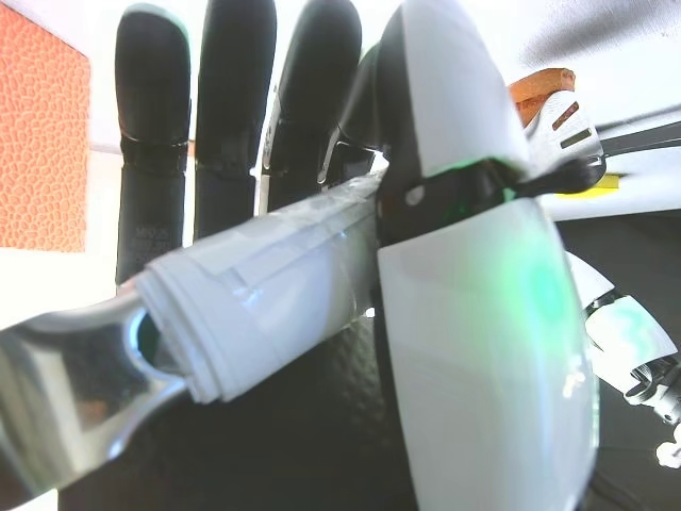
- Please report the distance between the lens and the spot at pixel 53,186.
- approx. 14.6 centimetres
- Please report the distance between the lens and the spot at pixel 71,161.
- approx. 15.3 centimetres
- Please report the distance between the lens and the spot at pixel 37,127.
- approx. 13.7 centimetres
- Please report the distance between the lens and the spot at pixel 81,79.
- approx. 15.3 centimetres
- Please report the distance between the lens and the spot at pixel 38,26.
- approx. 13.3 centimetres
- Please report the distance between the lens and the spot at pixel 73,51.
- approx. 14.9 centimetres
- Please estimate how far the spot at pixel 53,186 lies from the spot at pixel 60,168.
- approx. 0.9 centimetres
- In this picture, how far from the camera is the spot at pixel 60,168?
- approx. 14.8 centimetres
